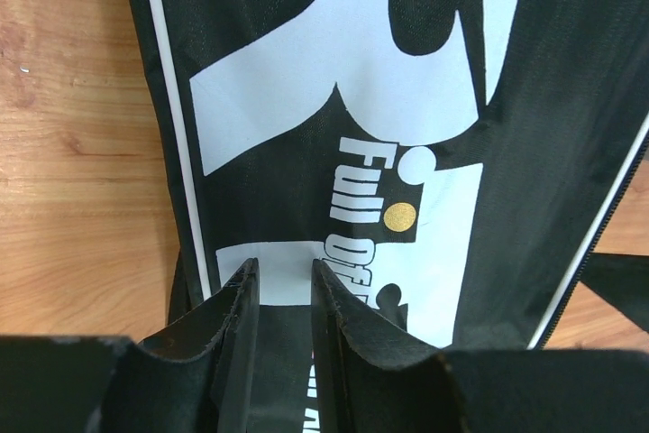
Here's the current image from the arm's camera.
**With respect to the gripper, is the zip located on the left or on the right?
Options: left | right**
right

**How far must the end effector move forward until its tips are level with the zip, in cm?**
2.3 cm

